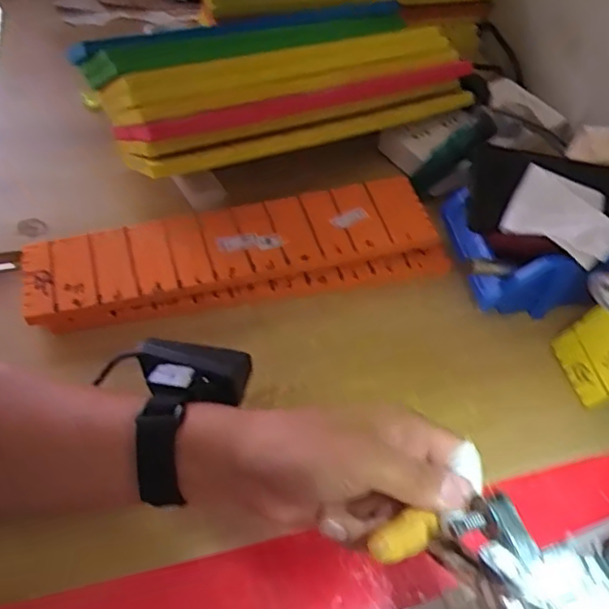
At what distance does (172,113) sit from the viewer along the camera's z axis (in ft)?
1.729

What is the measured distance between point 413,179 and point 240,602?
1.302ft

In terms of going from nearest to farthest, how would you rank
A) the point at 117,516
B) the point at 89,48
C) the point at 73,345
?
the point at 117,516, the point at 73,345, the point at 89,48

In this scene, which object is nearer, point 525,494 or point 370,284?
point 525,494

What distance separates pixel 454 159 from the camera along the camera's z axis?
1.864 ft

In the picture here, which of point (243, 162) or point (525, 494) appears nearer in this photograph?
point (525, 494)

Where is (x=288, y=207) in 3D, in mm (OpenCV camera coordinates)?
(-14, -88, 559)

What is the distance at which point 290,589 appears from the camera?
15.19 inches

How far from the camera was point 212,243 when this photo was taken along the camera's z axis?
20.99 inches

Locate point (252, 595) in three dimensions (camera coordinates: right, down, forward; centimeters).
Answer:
(-3.2, 18.2, 38.4)

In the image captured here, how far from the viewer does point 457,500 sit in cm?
31.5

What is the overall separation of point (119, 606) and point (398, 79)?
52.4 cm

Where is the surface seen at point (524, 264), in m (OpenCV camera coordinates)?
(0.174, -0.032, 0.484)

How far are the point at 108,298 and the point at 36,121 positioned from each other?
0.414 meters

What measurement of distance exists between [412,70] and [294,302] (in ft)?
0.948

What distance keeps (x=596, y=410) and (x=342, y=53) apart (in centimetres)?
40.3

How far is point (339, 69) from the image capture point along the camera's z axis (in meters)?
0.598

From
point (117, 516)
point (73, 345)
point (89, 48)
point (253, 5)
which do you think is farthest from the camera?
point (253, 5)

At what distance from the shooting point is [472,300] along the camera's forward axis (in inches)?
21.01

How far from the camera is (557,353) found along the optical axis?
50.7 centimetres

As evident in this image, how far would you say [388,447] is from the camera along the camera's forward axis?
12.35 inches

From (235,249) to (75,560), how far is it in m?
0.266

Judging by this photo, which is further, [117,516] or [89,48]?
[89,48]
